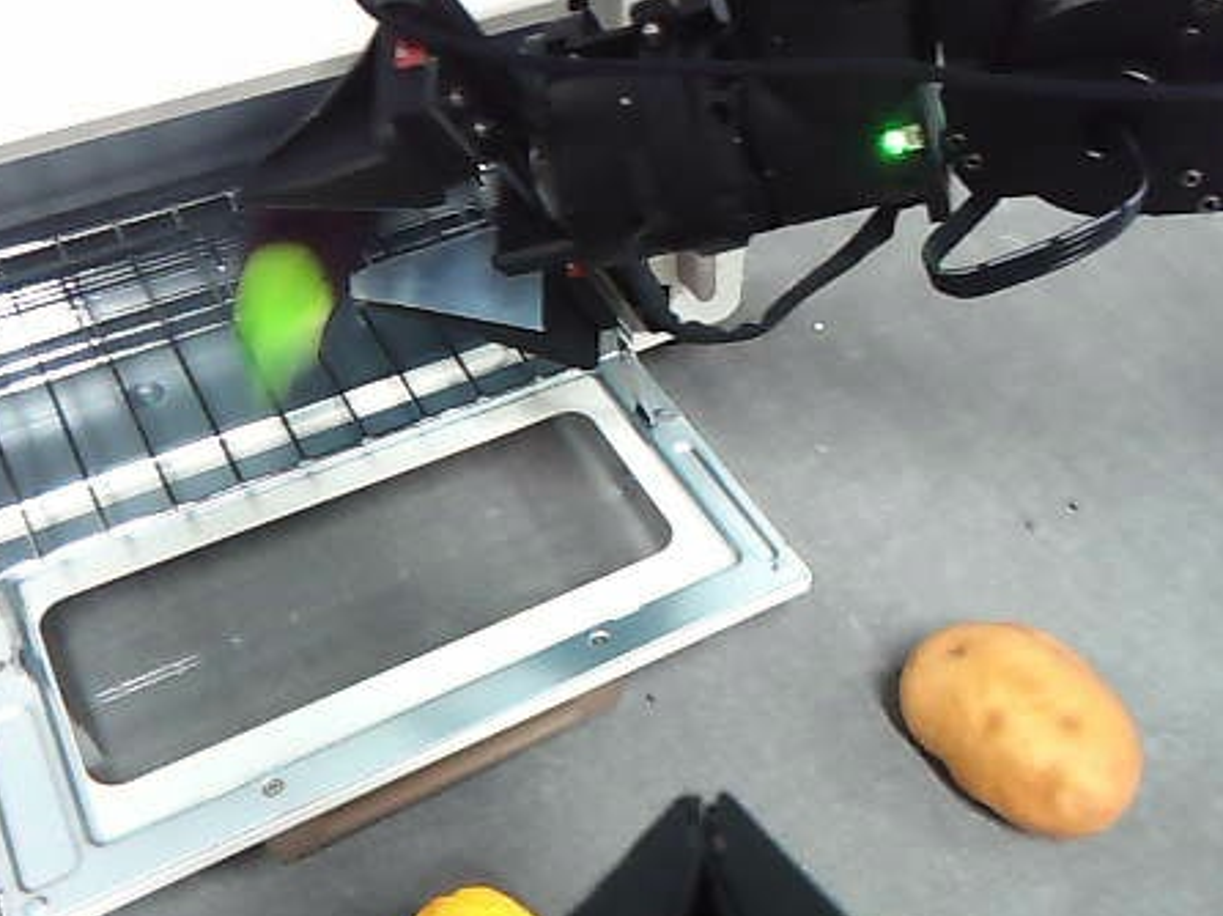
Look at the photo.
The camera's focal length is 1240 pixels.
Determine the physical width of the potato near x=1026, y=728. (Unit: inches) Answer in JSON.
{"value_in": 2.4}
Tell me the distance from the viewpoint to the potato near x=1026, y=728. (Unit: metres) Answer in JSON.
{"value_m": 0.432}
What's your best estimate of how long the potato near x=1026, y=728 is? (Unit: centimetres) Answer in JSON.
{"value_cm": 9.2}
